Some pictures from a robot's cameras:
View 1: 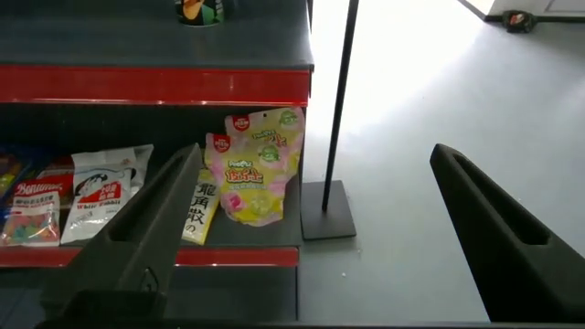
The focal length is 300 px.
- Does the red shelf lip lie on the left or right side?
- left
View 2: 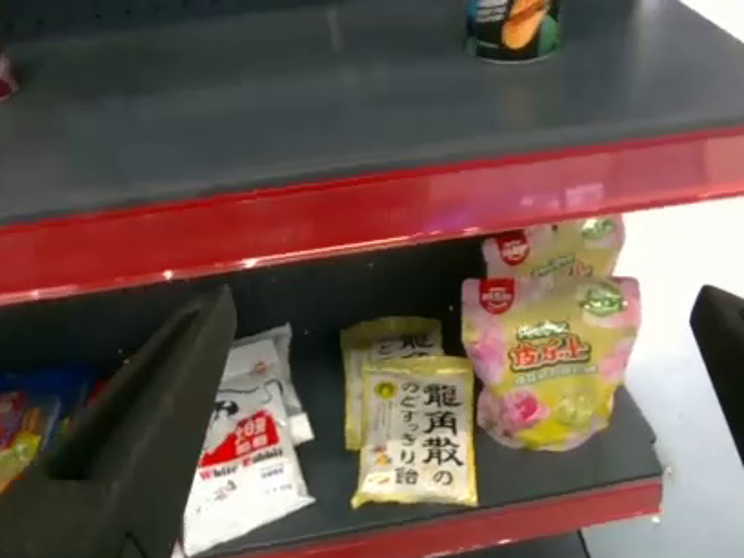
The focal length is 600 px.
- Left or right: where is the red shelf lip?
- left
